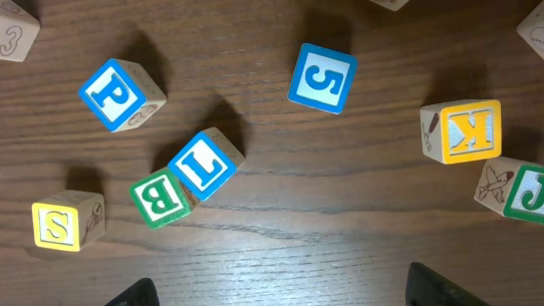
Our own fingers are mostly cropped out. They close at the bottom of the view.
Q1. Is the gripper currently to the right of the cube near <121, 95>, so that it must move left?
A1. yes

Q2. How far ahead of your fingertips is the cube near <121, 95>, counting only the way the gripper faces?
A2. 110 millimetres

